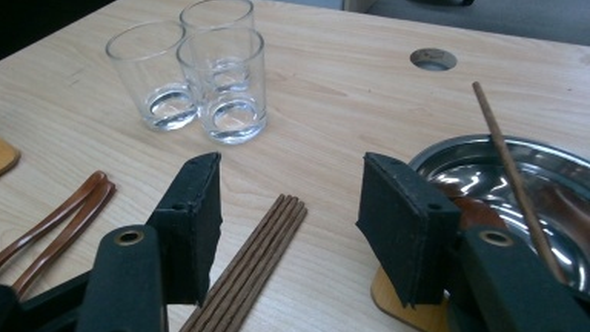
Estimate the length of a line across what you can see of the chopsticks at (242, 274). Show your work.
Actual span ≈ 2.7 cm
Opposite edges: (229, 265), (261, 288)
Apparent span = √((261 − 229)² + (288 − 265)²) = 39 px
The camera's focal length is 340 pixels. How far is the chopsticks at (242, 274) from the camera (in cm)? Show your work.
Distance from the camera = focal length × actual span ÷ apparent span = 340 × 2.7 ÷ 39 = 23.5 cm
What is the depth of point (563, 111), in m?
0.30
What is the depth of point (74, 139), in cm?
34.7
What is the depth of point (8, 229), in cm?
27.4
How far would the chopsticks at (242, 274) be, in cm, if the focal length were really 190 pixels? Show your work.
Distance from the camera = focal length × actual span ÷ apparent span = 190 × 2.7 ÷ 39 = 13.2 cm
